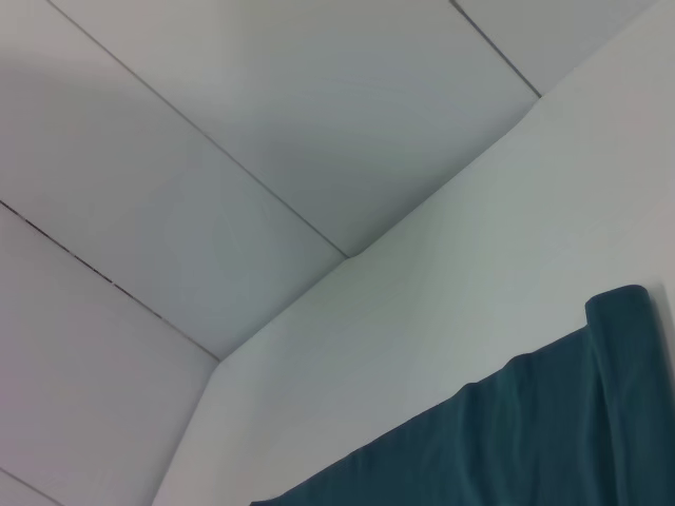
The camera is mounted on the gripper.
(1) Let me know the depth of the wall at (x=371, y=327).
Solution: 31.8 inches
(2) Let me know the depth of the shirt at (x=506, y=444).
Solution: 18.6 inches
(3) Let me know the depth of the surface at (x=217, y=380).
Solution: 47.9 inches
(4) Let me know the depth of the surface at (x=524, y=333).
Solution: 21.5 inches
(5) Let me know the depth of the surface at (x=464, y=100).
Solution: 34.1 inches
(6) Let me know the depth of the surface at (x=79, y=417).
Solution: 41.3 inches
